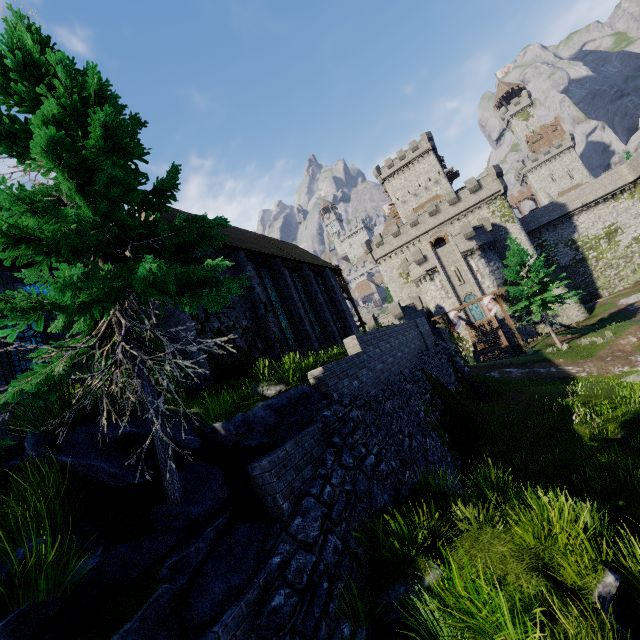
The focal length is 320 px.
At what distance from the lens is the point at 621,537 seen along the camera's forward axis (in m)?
8.48

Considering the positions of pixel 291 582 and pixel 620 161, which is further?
pixel 620 161

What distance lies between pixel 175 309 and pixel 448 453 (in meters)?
11.3

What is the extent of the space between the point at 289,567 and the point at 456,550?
8.82 ft

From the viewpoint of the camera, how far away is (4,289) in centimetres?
981

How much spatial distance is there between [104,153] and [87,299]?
2.28m

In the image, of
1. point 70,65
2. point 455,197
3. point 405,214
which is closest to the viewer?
point 70,65

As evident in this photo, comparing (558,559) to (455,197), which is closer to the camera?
(558,559)

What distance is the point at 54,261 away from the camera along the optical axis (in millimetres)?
4922

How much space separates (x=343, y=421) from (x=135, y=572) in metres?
4.74

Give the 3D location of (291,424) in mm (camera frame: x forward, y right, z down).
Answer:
(6707, -597, 2190)

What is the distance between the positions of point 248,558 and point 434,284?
44953mm

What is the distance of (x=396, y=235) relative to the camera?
5003 centimetres

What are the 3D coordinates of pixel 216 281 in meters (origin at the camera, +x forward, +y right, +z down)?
(6.48, -2.10, -0.78)

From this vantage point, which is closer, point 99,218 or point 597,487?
point 99,218

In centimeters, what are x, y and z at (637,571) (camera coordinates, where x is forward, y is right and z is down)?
(452, 448, 355)

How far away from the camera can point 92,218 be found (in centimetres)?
448

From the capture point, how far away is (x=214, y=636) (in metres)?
3.67

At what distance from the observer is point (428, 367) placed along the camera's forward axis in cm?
1706

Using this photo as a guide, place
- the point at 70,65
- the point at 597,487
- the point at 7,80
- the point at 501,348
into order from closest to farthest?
the point at 70,65, the point at 7,80, the point at 597,487, the point at 501,348

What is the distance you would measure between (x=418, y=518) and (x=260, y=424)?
358 centimetres

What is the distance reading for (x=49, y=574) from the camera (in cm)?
333

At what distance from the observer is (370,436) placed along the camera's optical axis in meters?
8.33
